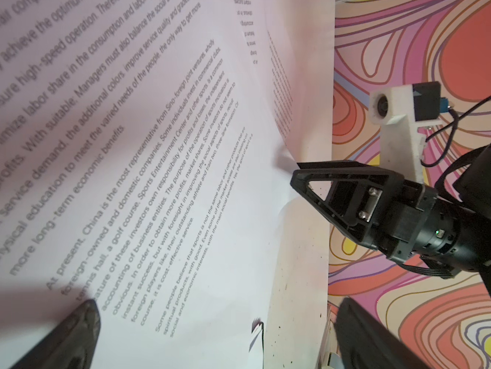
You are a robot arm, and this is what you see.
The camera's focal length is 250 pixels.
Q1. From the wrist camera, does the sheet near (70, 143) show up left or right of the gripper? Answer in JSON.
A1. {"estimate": "left"}

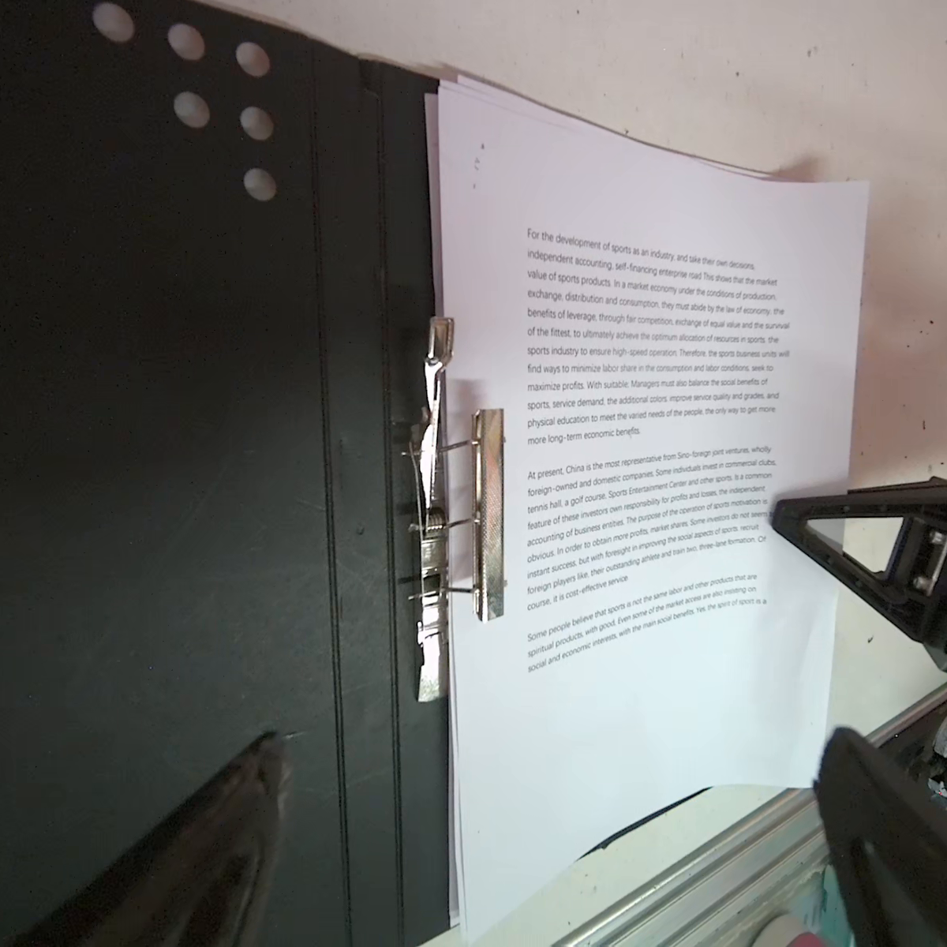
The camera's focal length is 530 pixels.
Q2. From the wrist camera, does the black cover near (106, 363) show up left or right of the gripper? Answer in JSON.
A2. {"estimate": "left"}

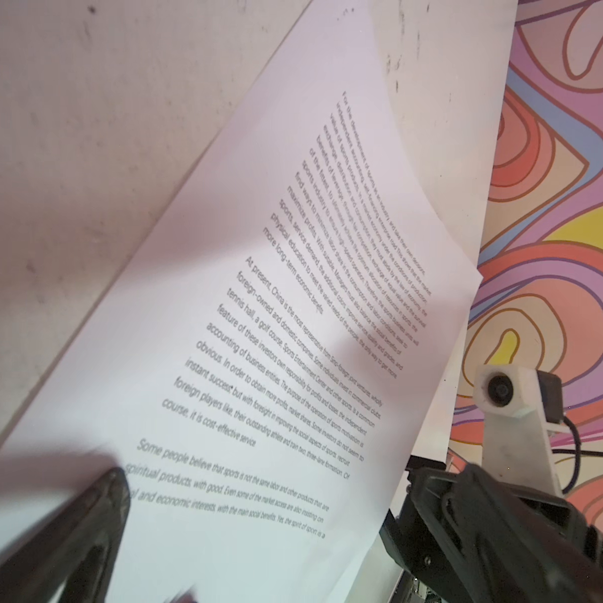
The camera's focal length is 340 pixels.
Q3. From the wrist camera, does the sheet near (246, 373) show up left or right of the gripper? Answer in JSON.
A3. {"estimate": "left"}

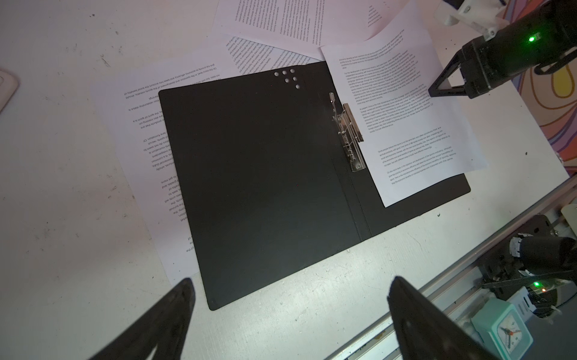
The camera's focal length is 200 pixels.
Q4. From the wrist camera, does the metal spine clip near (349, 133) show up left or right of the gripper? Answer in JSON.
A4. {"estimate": "right"}

